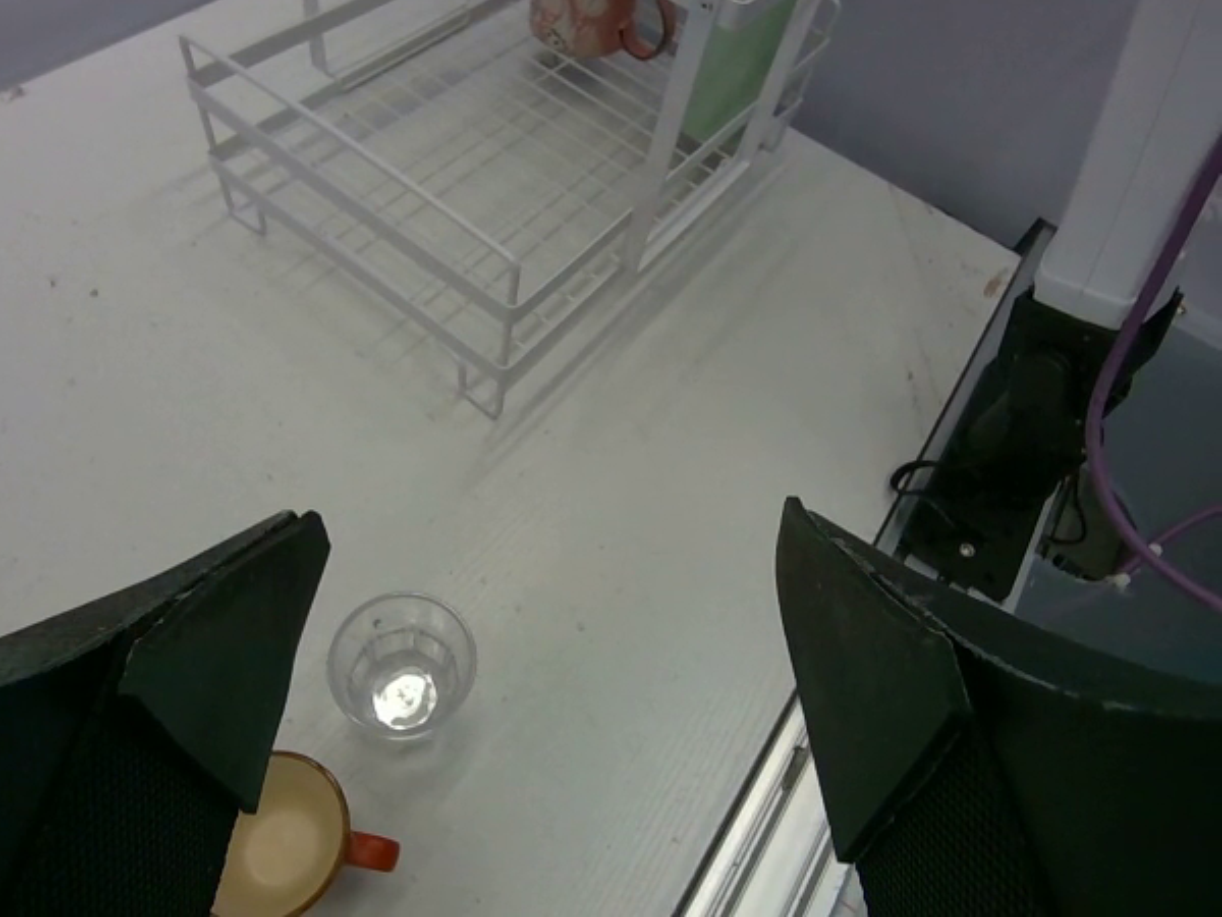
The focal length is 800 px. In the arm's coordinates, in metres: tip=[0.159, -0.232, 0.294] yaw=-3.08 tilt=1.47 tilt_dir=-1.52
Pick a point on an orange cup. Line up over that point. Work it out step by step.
Orange cup: at (282, 860)
Spot straight below the gripper: (471, 833)
Gap right in the image: about -0.076 m
Gap up in the image: about -0.020 m
Image right, in the arm's axes = (cos(yaw), sin(yaw)) = (cos(-3.08), sin(-3.08)) = (-0.998, -0.062)
Image up, in the arm's axes = (-sin(yaw), cos(yaw)) = (0.062, -0.998)
Move = gap right * image right + gap up * image up = -0.076 * (-0.998, -0.062) + (-0.020) * (0.062, -0.998) = (0.075, 0.025) m
Target = tip + move = (0.159, -0.232) + (0.075, 0.025) = (0.234, -0.207) m
Distance to move = sqrt(0.075^2 + 0.025^2) = 0.079 m
Lined up already (within 0.02 m)? 0.079 >= 0.02, so no
